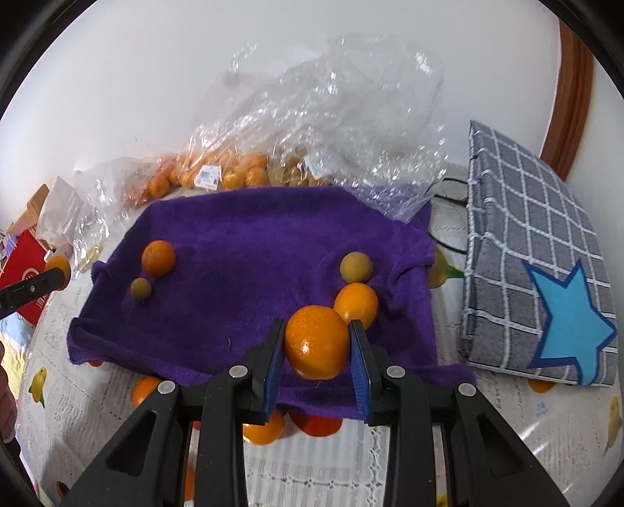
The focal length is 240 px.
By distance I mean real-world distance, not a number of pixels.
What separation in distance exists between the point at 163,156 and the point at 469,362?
1.794ft

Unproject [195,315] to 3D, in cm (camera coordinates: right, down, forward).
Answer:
(-10.8, 4.5, 19.4)

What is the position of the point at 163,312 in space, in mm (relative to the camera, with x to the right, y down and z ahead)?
(-149, 46, 197)

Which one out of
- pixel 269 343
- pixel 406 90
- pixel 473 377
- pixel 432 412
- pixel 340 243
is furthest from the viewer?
pixel 340 243

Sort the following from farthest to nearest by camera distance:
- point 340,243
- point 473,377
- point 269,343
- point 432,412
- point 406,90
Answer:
point 340,243 → point 406,90 → point 473,377 → point 269,343 → point 432,412

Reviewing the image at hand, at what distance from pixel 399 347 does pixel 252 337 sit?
111 millimetres

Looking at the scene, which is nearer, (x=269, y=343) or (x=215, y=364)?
(x=269, y=343)

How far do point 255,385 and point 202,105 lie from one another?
442mm

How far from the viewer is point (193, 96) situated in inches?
12.10

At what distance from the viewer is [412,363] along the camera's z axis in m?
0.13

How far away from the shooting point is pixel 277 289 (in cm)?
20.6

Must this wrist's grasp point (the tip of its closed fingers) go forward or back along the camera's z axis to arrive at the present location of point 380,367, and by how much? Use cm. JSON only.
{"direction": "back", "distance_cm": 4.9}

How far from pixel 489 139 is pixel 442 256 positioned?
0.19 metres

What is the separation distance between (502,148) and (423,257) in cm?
23.5

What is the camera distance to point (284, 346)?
0.10 m

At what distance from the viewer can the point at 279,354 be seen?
0.09m

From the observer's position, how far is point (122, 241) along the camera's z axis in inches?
8.98

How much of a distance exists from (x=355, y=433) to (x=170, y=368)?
13.1cm

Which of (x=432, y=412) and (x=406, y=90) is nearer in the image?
(x=432, y=412)

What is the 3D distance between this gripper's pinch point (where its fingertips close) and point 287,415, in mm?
72

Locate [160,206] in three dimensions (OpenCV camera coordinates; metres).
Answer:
(-0.213, -0.081, 0.271)

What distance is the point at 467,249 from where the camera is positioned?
0.20 m

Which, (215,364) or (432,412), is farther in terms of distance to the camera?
(215,364)

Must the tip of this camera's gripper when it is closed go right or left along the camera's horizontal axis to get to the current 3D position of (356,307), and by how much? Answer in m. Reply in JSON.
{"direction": "right", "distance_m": 0.026}

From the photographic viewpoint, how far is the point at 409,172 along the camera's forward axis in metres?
0.21

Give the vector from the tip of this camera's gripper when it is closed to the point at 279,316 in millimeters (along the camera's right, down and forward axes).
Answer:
(-31, 4, 60)

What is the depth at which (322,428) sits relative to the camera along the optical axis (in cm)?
13.5
